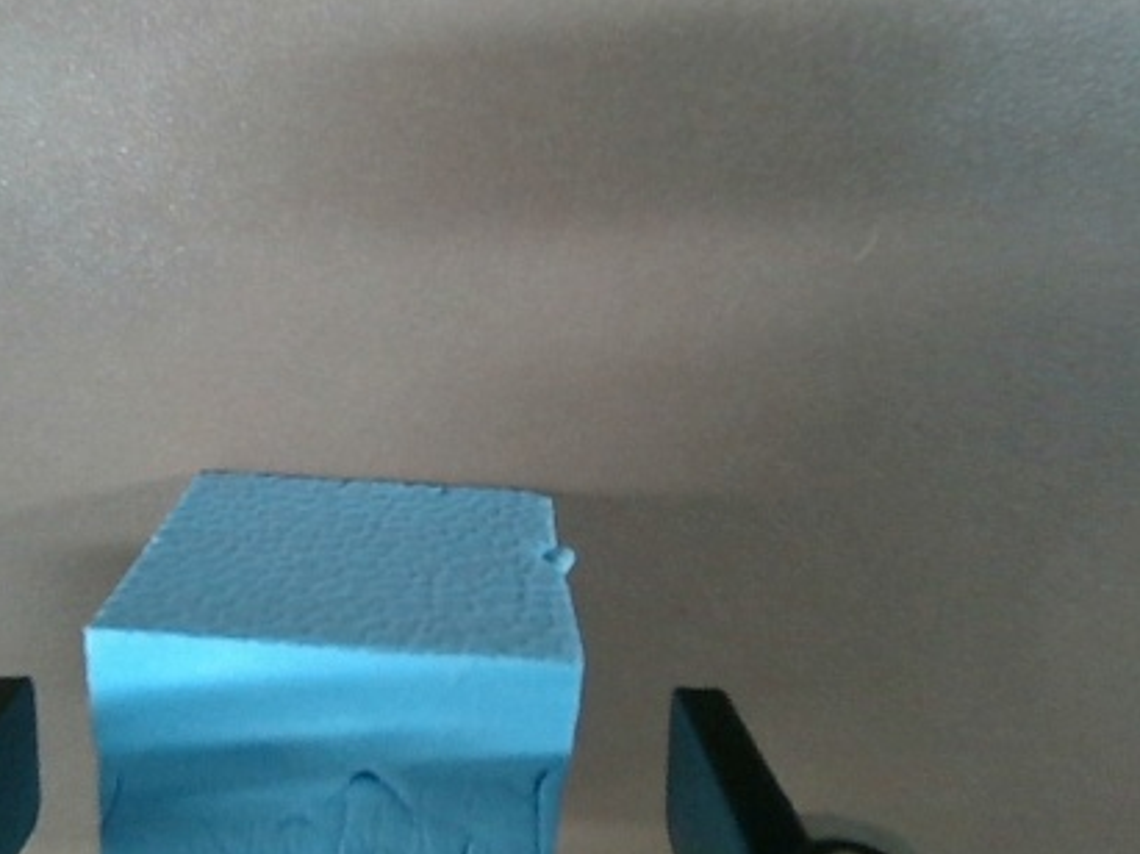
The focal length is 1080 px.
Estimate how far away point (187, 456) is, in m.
0.176
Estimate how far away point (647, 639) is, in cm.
17.9
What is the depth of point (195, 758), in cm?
12.0
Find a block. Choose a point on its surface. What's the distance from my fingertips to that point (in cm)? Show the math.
Where the fingertips would meet: pixel (354, 751), depth: about 16.4 cm
Block: pixel (337, 664), depth: about 11.6 cm
Forward = object depth - fingertip depth = 11.6 - 16.4 = -4.8 cm
Right of the fingertips: about 0.1 cm
Down from the fingertips: about -2.8 cm
Straight-line distance = sqrt(forward^2 + right^2 + down^2) = sqrt((-4.8)^2 + 0.1^2 + (-2.8)^2) = 5.6 cm
